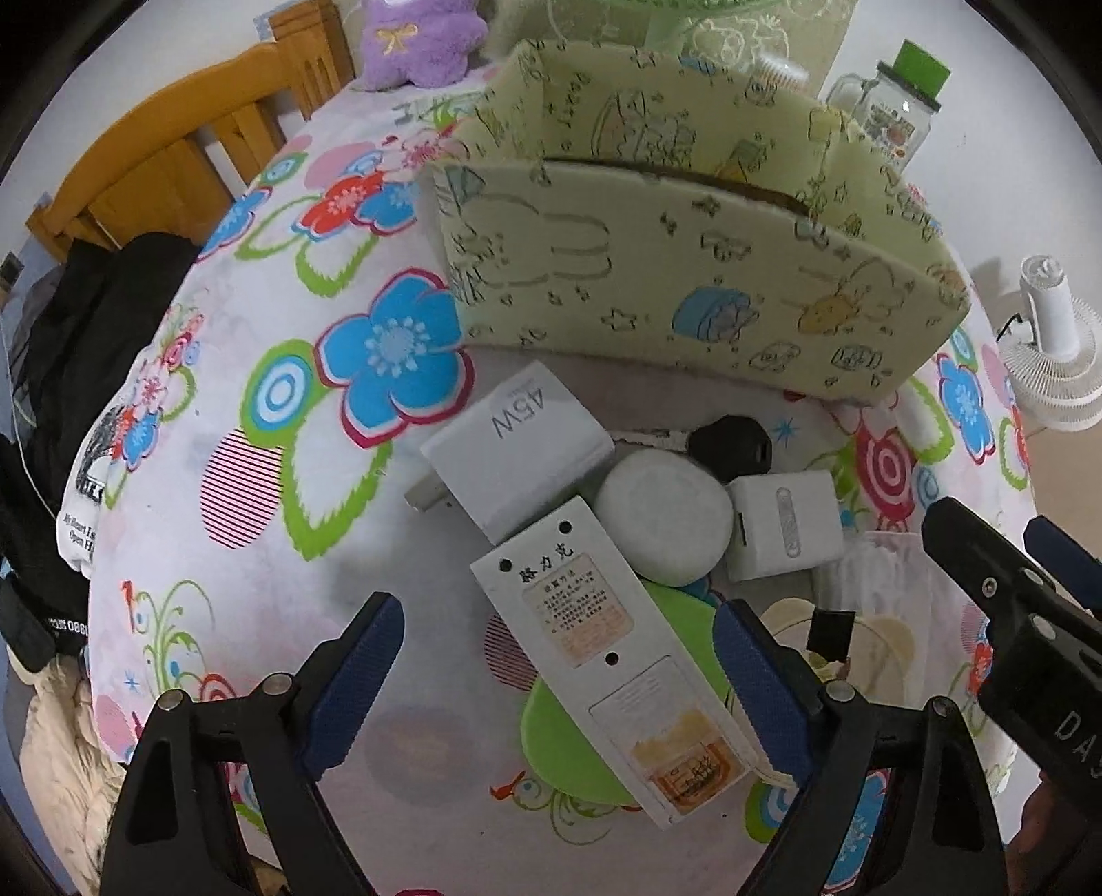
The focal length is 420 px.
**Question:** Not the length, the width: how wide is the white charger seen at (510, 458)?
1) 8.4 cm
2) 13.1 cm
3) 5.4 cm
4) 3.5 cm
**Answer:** 3) 5.4 cm

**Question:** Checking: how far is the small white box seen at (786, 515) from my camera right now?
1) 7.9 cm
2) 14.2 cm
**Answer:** 2) 14.2 cm

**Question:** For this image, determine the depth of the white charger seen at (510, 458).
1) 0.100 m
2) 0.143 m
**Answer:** 2) 0.143 m

